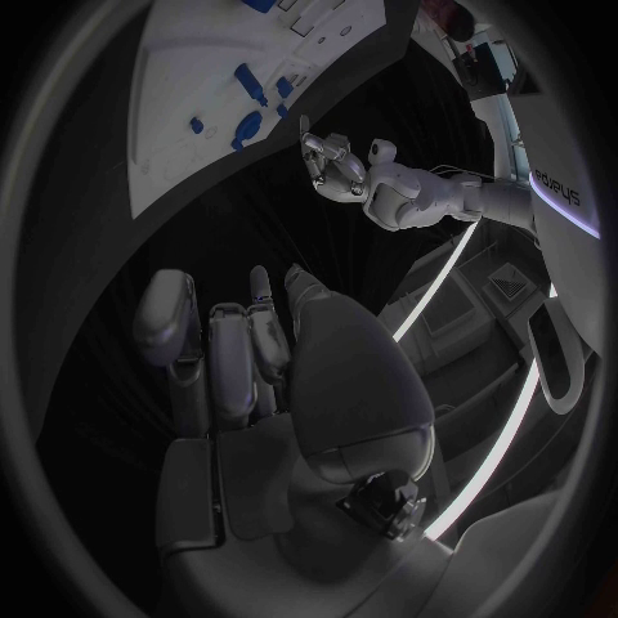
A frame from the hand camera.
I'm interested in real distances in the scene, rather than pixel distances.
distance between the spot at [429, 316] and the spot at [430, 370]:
2.0ft
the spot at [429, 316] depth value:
6.8ft
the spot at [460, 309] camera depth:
6.0ft
